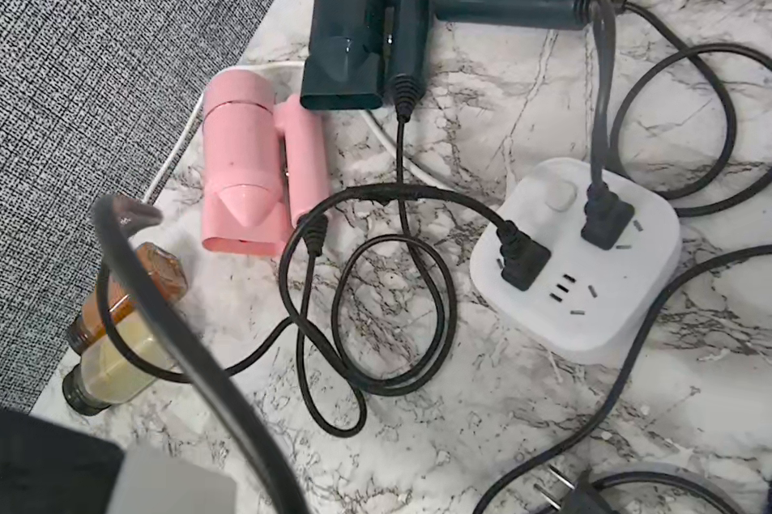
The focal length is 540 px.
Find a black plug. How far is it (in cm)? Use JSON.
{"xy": [607, 213], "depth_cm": 28.5}
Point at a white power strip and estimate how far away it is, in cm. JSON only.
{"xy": [580, 311], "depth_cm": 30.0}
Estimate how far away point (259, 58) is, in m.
0.596
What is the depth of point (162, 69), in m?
0.632
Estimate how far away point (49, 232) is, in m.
0.586
